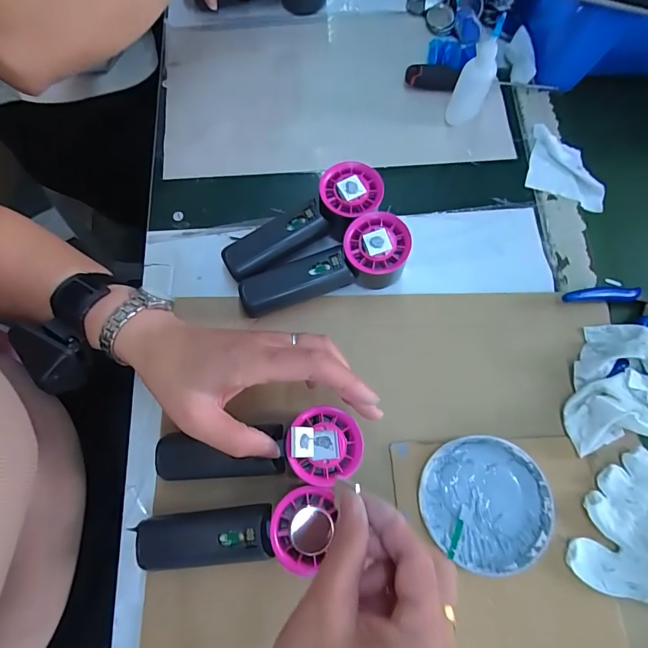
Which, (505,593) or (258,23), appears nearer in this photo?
(505,593)

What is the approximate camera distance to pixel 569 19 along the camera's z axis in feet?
1.369

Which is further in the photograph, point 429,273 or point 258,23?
point 258,23

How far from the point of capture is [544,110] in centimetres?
45.5

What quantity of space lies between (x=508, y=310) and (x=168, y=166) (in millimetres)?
376

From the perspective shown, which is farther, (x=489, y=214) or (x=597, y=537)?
(x=489, y=214)

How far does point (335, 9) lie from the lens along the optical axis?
19.21 inches

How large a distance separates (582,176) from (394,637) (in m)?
0.460

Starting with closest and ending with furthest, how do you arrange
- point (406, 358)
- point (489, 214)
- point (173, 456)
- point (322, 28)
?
1. point (173, 456)
2. point (406, 358)
3. point (489, 214)
4. point (322, 28)

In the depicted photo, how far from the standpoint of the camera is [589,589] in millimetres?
315

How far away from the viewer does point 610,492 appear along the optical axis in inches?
13.13

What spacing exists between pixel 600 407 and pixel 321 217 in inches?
11.39

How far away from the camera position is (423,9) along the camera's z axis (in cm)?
48.8

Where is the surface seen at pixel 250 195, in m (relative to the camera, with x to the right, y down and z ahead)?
(-0.078, -0.135, 0.412)

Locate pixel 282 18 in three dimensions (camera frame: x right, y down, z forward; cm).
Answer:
(-5.1, -37.1, 47.9)

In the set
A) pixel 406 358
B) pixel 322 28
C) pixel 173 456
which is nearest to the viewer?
pixel 173 456

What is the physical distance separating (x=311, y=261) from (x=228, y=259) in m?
0.077

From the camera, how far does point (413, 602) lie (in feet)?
0.607

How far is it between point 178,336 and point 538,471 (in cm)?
30.3

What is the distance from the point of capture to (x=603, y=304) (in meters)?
0.390

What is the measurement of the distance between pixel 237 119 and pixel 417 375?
337 millimetres

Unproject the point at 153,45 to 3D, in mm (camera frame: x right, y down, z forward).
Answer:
(-248, -404, 565)

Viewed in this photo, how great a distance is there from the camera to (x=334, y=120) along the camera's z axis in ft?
1.430
